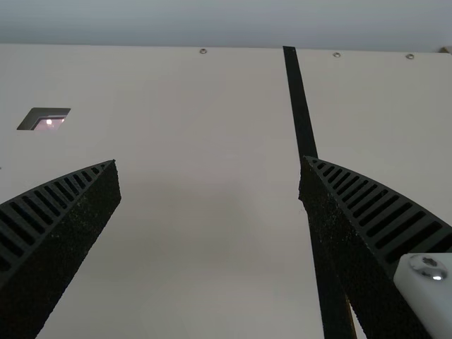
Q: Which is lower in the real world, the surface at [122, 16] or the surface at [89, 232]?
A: The surface at [122, 16].
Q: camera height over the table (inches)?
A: 10.7 inches.
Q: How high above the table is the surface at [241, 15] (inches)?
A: 1.4 inches.
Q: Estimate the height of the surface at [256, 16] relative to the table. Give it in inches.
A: 1.3 inches.
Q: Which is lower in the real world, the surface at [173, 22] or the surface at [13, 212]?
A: The surface at [173, 22].
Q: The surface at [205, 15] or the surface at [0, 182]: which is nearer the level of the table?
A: The surface at [0, 182].
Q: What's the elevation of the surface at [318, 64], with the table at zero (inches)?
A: 0.0 inches.
